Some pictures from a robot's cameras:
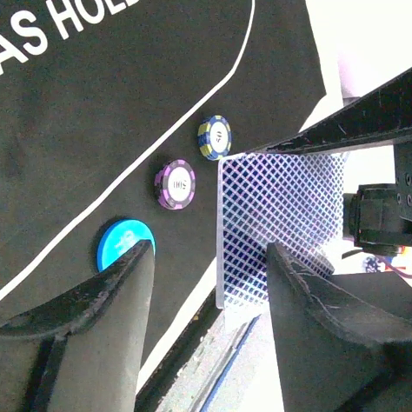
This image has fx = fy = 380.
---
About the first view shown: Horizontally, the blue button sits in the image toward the left.
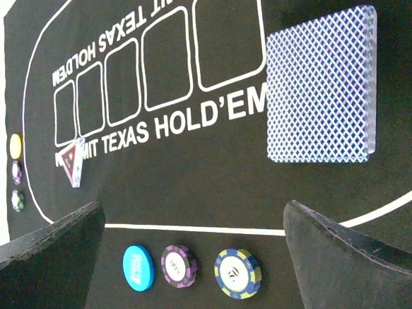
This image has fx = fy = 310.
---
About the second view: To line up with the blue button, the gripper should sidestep left.
